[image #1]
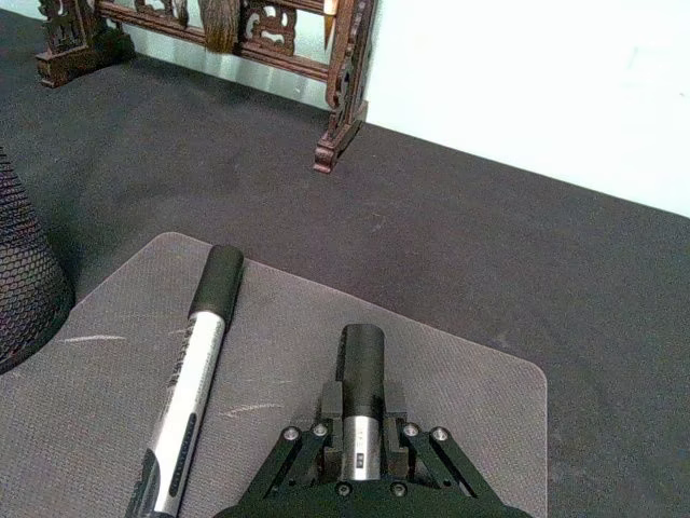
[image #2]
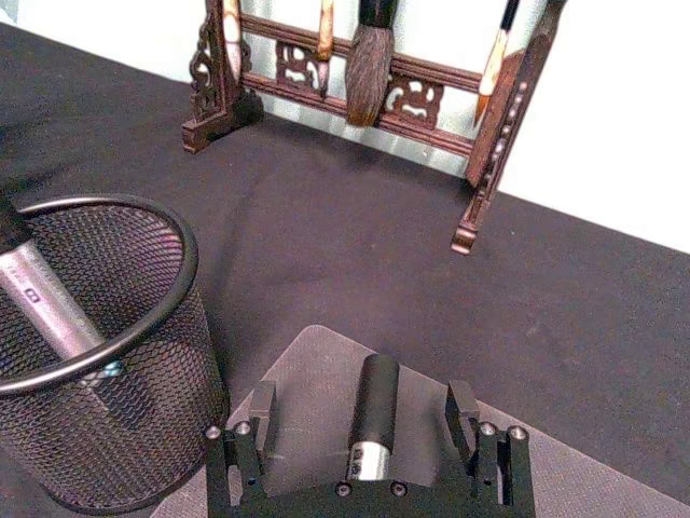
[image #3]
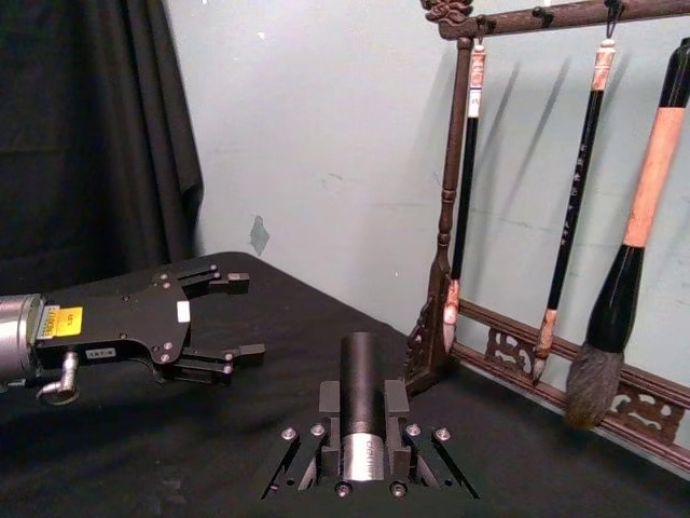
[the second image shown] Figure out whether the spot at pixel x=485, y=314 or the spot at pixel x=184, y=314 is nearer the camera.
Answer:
I'd say the spot at pixel x=184, y=314.
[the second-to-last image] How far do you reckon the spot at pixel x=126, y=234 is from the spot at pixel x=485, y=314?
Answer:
Straight line: 202 mm.
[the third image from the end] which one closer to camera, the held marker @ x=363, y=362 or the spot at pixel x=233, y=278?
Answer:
The held marker @ x=363, y=362 is closer.
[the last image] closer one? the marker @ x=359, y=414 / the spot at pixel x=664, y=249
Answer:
The marker @ x=359, y=414 is closer to the camera.
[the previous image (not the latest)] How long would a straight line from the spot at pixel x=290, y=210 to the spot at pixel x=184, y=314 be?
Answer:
I get 191 mm.
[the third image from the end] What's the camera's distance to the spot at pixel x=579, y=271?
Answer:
Estimated at 279 mm.
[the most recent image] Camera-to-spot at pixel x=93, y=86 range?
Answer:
It's about 795 mm away.
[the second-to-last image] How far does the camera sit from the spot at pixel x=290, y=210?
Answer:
Roughly 325 mm from the viewpoint.
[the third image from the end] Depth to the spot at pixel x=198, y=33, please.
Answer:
That's 335 mm.
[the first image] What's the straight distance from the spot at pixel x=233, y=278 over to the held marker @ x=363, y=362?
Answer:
~88 mm
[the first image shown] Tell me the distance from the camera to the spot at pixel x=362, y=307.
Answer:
232 mm, roughly.
